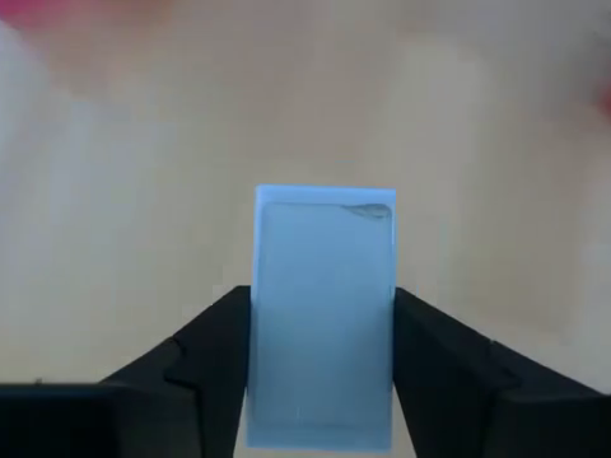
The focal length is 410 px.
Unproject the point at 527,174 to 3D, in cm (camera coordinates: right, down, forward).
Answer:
(9.6, -2.4, 18.6)

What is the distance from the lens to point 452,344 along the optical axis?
2.91 inches

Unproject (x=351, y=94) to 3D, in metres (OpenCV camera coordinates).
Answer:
(0.023, -0.068, 0.210)

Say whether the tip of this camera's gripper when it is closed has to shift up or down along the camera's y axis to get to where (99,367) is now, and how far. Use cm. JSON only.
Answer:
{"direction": "down", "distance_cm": 4.6}

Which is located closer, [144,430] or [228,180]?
[144,430]

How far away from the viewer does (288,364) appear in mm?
95

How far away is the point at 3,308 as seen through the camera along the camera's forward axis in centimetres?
20.6

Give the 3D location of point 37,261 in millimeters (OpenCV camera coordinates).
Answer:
(-145, 17, 211)

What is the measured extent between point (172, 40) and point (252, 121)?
0.080m

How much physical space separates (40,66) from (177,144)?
0.121 meters

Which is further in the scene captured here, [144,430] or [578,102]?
[578,102]

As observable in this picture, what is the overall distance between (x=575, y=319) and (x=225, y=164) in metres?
0.167

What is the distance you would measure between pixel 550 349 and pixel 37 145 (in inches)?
11.05

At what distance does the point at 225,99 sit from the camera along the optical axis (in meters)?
0.221

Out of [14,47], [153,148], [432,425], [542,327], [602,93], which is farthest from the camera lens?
[14,47]

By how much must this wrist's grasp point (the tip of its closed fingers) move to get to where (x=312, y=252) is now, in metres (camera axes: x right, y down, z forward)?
(-0.001, -0.015, -0.013)

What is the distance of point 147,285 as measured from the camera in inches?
7.79

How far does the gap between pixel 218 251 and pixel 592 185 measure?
16.6 cm

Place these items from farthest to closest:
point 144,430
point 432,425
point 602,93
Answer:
1. point 602,93
2. point 432,425
3. point 144,430

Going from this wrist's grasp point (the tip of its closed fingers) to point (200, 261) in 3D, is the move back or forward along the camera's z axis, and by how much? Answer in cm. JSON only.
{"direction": "forward", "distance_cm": 8.7}

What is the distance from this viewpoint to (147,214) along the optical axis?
0.209 metres

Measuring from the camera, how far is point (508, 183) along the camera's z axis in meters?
0.186

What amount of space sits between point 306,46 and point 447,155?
0.096 m

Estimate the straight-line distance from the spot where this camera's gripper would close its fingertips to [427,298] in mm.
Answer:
83

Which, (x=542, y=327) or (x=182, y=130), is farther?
(x=182, y=130)

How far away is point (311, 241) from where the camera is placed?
0.097 m

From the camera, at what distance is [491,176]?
18.8 cm
